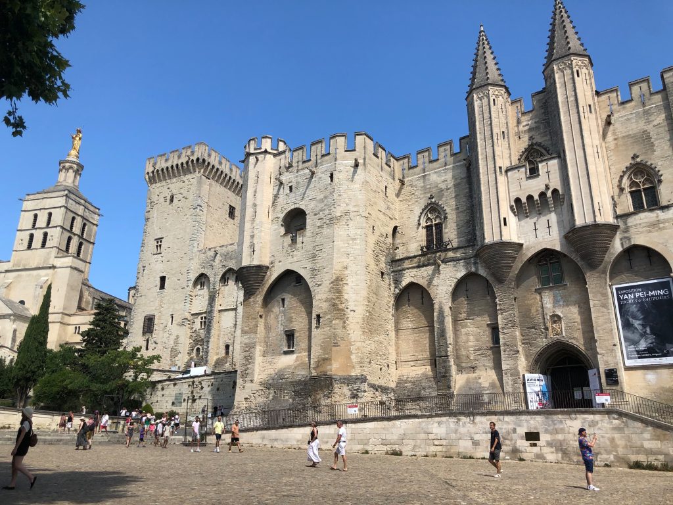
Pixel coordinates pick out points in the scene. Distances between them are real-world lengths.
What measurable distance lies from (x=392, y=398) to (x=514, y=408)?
18.8 ft

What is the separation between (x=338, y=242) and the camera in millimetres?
26234

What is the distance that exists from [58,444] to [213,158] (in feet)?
92.7

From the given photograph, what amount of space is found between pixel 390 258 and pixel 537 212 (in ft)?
24.8

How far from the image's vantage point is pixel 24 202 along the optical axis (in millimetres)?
61062

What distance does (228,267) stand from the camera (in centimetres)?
3909

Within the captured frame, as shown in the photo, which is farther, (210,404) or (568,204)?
(210,404)

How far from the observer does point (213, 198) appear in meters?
44.9

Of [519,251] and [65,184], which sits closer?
[519,251]

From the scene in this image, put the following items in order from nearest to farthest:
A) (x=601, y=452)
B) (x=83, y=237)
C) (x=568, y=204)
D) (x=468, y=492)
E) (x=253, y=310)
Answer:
(x=468, y=492) → (x=601, y=452) → (x=568, y=204) → (x=253, y=310) → (x=83, y=237)

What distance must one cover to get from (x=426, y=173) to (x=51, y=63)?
23.6 meters

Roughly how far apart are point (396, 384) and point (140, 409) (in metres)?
17.6

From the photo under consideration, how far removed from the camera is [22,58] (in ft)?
24.1

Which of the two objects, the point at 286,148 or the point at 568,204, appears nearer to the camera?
the point at 568,204

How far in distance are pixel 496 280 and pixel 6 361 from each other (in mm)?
45196

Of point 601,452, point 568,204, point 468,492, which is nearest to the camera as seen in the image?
point 468,492

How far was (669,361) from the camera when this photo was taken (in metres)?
19.7

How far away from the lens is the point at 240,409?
1031 inches

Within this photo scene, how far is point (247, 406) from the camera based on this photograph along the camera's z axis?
26.1 meters

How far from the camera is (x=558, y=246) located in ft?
74.9

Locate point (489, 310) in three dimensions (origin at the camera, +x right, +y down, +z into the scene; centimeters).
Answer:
(668, 251, 2459)

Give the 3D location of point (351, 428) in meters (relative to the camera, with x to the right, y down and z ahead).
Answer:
(0.55, 6.32, 20.22)

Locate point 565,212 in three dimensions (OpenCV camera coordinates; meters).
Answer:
(9.36, -1.65, 23.00)
